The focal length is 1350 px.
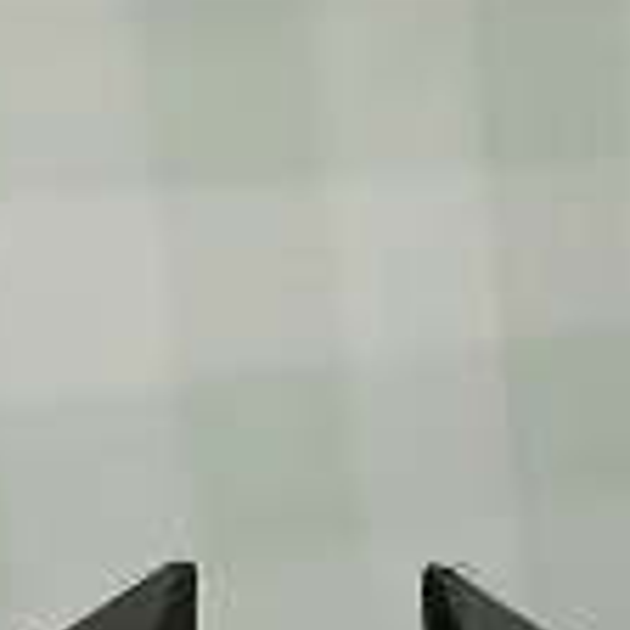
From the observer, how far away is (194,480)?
284mm

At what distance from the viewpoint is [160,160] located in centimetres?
28.2

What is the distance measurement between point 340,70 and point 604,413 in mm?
102

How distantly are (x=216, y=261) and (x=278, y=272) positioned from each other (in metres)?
0.01

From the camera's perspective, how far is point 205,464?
28.5cm

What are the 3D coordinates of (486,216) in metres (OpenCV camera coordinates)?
(0.039, -0.022, 0.308)

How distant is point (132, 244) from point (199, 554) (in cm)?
6.7

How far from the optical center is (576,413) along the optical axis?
31.7 cm

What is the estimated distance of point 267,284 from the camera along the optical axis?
290mm

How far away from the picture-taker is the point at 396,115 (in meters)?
0.30

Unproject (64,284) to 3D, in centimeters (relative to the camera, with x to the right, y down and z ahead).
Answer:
(-5.0, -0.6, 27.4)

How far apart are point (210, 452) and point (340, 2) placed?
10.1 centimetres

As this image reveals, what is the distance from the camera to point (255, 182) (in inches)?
11.38

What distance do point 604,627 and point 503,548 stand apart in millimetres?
35

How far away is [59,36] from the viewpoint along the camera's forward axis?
0.901 feet

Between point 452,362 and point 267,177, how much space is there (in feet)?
0.20

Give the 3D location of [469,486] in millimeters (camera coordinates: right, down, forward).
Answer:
(35, 39, 307)

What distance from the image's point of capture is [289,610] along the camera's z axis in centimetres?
29.2
